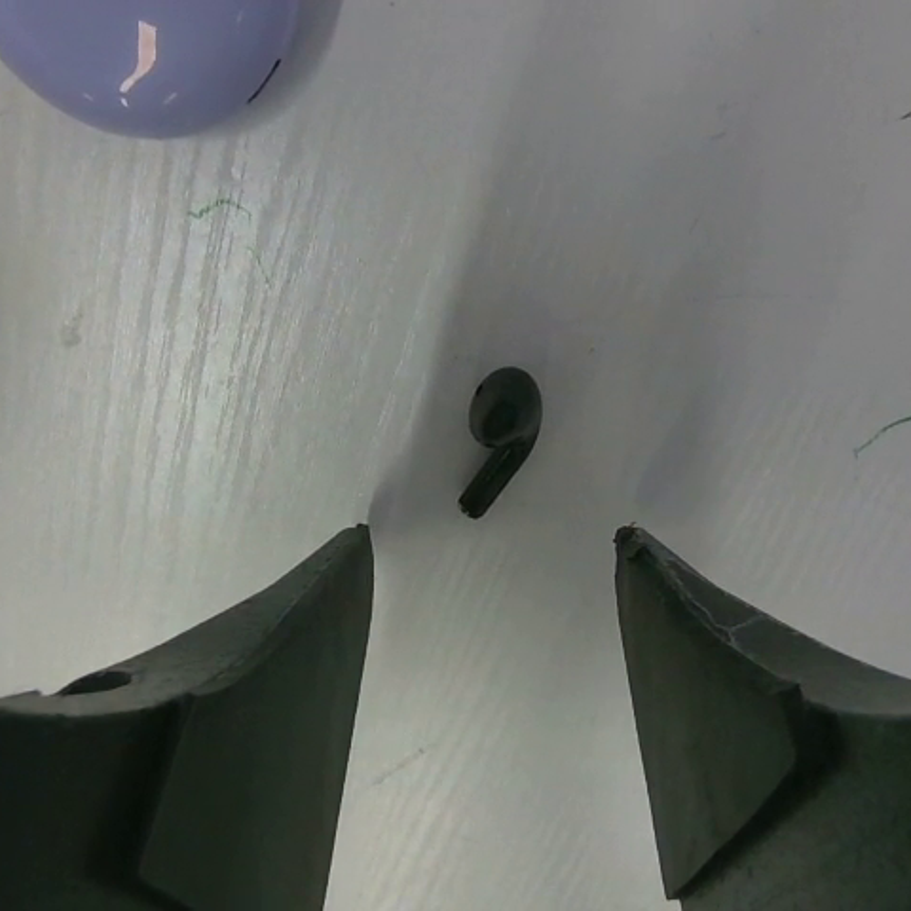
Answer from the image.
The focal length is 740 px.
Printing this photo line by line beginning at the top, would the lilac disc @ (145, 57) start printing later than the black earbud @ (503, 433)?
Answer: no
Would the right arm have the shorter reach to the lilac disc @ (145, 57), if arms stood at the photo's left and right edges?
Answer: no
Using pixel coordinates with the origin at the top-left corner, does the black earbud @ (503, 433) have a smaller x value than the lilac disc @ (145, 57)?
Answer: no
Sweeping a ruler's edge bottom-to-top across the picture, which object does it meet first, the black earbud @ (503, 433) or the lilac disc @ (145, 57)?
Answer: the black earbud
